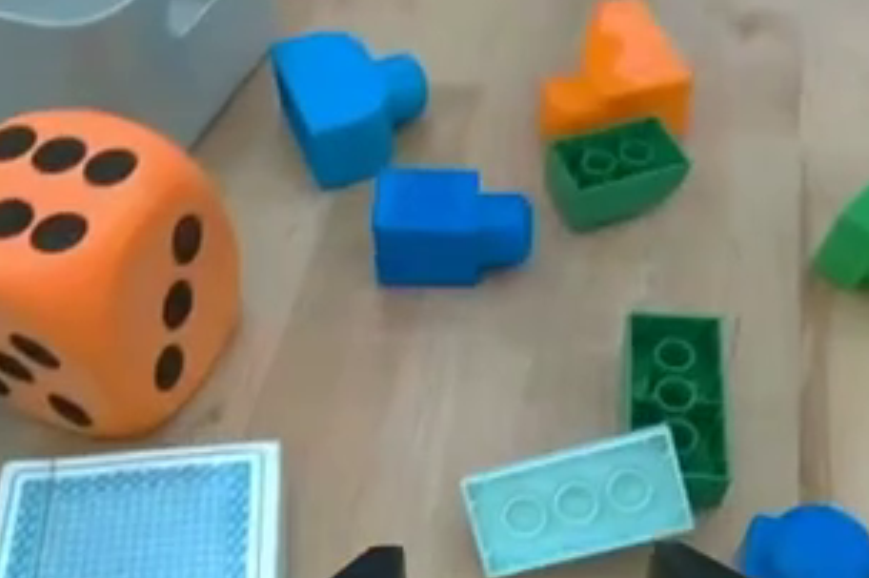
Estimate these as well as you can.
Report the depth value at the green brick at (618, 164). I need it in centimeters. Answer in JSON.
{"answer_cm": 36.1}
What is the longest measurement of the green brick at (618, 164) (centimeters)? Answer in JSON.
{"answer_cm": 5.5}
